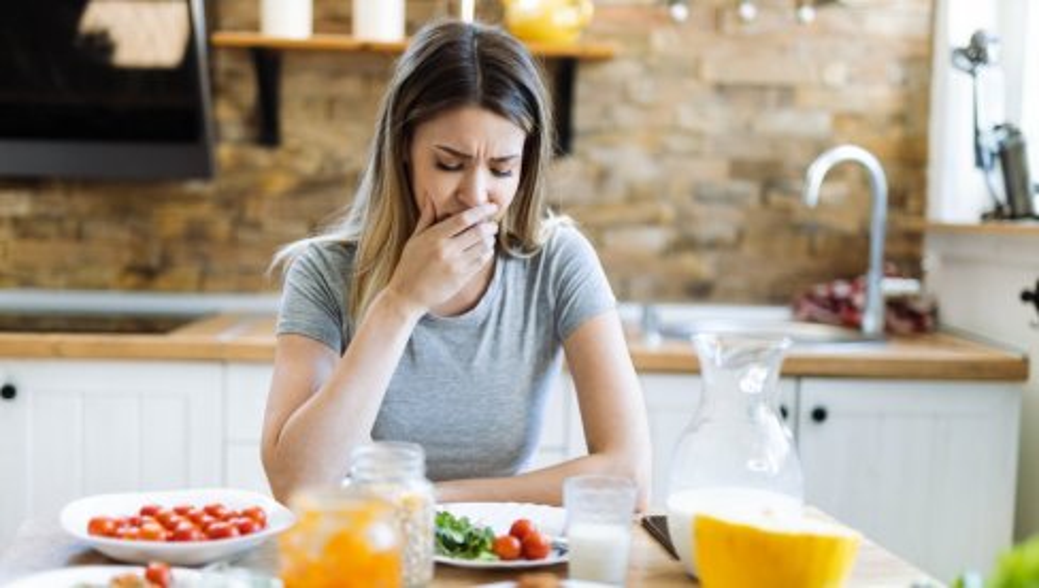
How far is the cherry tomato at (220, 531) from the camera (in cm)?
126.0
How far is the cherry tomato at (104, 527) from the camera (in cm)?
128.4
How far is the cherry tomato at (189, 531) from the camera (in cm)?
125.4
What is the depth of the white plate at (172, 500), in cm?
131.1
